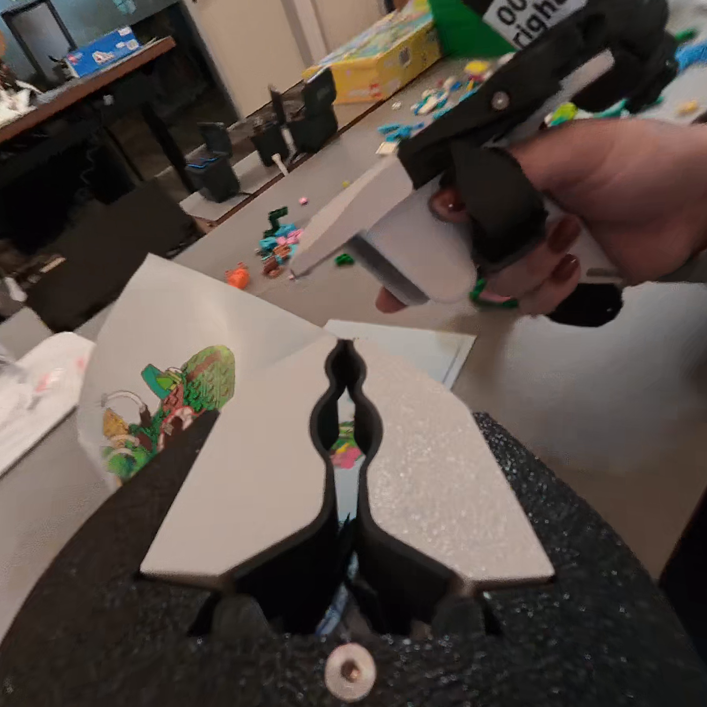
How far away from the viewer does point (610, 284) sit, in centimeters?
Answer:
Depth: 19.9 centimeters.
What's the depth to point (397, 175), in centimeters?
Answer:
Roughly 15.6 centimeters from the viewpoint.
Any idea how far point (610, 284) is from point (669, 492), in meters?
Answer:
roughly 0.099 meters
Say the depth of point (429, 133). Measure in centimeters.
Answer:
Point (429, 133) sits about 15.1 centimeters away.
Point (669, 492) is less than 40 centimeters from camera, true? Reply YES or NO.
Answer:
YES
